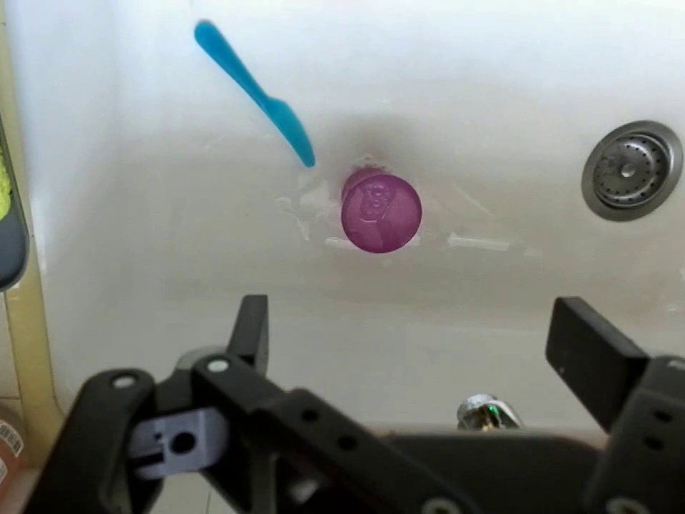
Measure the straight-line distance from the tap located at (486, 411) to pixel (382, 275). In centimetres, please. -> I get 36.6cm.
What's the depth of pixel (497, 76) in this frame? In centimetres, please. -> Approximately 54.3cm.
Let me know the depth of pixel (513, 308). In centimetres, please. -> 63.6cm or so.
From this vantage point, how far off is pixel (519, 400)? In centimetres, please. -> Pixel (519, 400) sits about 58.3cm away.
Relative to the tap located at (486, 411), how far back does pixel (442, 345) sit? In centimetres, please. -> My estimate is 37.8cm.
